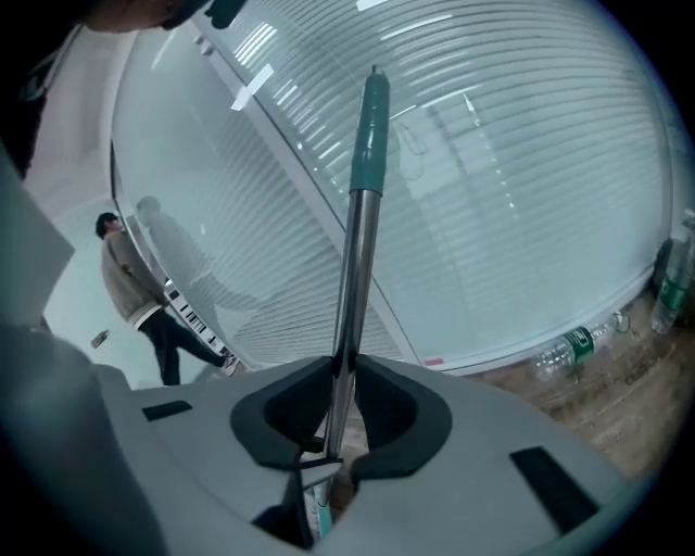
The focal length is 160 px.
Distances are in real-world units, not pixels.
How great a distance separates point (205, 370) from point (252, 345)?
1242 mm

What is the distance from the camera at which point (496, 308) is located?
29.7 centimetres

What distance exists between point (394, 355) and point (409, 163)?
0.50 m

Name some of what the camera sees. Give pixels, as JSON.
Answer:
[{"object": "teal grip", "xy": [371, 131]}, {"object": "handle", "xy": [355, 282]}]

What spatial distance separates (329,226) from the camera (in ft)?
0.99

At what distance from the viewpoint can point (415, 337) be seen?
1.341 ft

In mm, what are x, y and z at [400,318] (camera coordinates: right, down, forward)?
(133, 110, 394)

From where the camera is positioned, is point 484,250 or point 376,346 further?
point 376,346

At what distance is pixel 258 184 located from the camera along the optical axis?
1.005 ft

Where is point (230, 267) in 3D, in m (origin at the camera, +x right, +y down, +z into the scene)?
(-0.389, -0.025, 0.483)

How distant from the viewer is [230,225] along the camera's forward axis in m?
0.39

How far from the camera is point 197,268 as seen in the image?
547 millimetres

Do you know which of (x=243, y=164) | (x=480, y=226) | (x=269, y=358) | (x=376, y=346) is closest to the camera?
(x=480, y=226)

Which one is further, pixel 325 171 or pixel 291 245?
pixel 291 245

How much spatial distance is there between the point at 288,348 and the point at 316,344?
0.18 m

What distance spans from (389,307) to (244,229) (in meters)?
0.41

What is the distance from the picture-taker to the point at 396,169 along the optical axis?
23.5cm

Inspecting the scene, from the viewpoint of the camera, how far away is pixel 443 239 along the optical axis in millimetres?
276
